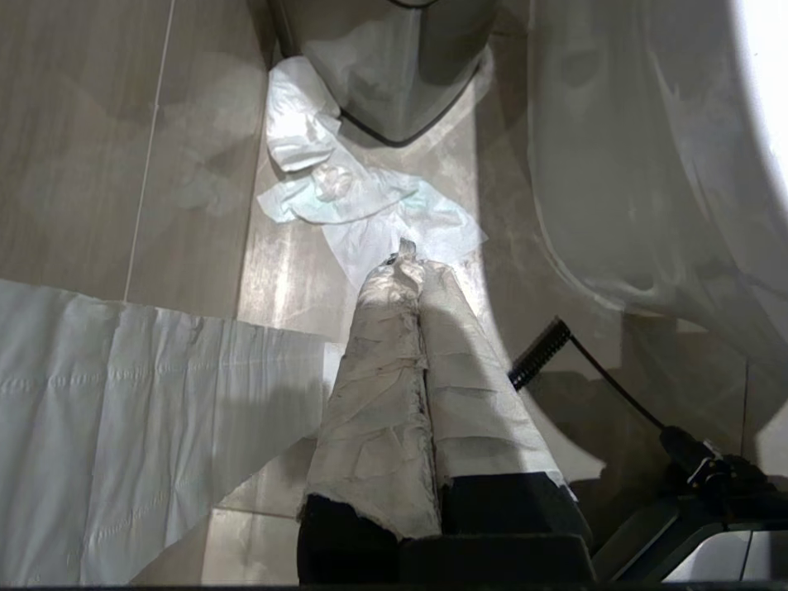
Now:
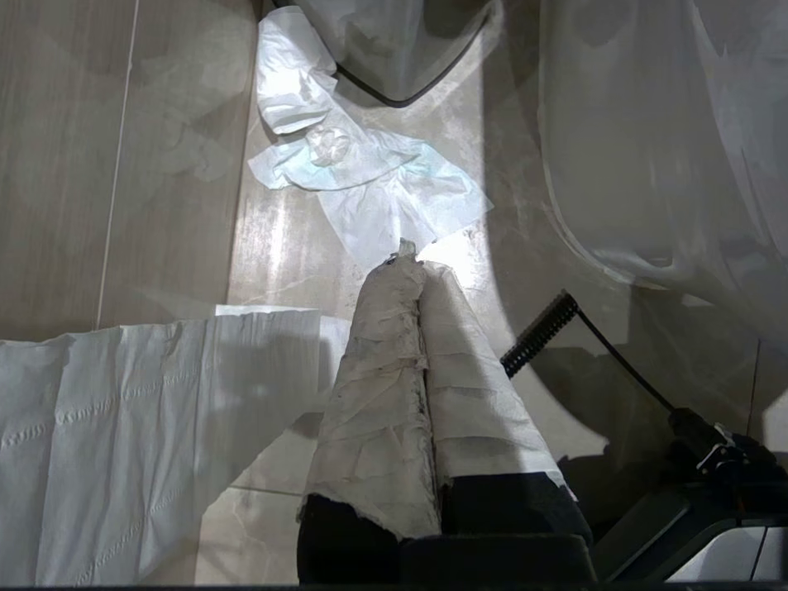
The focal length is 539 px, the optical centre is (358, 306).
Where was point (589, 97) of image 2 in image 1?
[573, 136]
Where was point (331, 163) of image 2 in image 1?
[335, 198]
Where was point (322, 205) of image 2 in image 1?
[326, 237]
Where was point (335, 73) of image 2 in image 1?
[339, 117]
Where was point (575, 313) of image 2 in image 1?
[567, 339]
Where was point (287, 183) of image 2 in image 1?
[293, 216]
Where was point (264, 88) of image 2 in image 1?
[273, 130]
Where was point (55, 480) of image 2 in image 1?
[105, 426]
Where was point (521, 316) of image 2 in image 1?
[516, 342]
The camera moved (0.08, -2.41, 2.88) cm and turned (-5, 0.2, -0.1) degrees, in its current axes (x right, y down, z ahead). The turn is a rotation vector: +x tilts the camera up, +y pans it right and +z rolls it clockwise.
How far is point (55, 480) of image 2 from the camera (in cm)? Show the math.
Match in image 1: (105, 426)
Lens distortion: small
Corrected for the turn = (105, 426) rotated by (5, -0.2, 0.1) degrees = (106, 377)
Parallax in y = 377 - 480 = -103 px
Pixels from centre = 377 - 306 = 71 px
Depth = (focal length × move down - pixels from centre × move ahead) / parallax = (539 × (-2.41) - 71 × 2.88) / (-103) = (-1298.99 - 204.48) / (-103) = -1503.47 / (-103) = 14.6 cm
